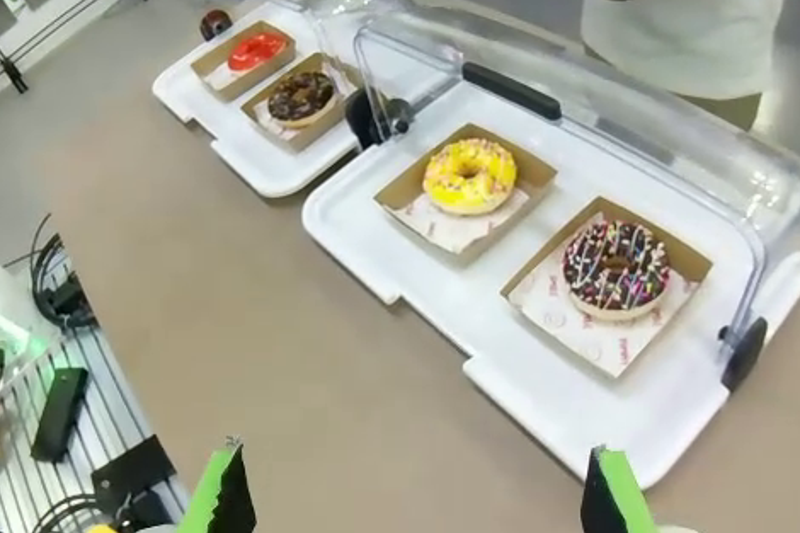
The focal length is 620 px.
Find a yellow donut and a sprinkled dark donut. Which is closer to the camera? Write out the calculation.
Yellow donut: at (470, 177), depth ≈ 60.6 cm
Sprinkled dark donut: at (303, 92), depth ≈ 77.9 cm
Depths: 60.6 < 77.9
Answer: yellow donut
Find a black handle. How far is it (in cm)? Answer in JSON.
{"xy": [501, 84], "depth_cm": 42.1}
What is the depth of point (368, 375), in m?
0.55
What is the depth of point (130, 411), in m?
0.79
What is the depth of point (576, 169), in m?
0.61
